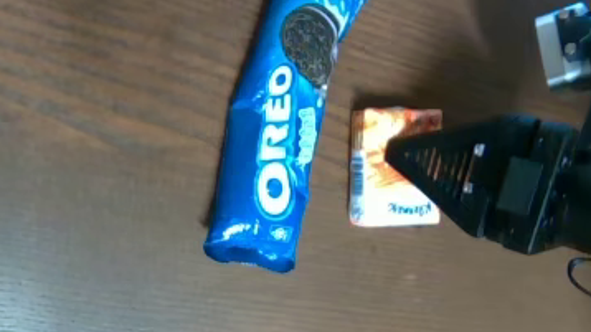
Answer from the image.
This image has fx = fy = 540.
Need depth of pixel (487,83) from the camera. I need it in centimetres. 40.6 centimetres
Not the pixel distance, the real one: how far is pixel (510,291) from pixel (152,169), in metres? 0.284 metres
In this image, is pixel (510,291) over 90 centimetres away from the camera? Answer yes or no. no
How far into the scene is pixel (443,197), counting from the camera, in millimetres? 309 millimetres
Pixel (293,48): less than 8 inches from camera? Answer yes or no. no
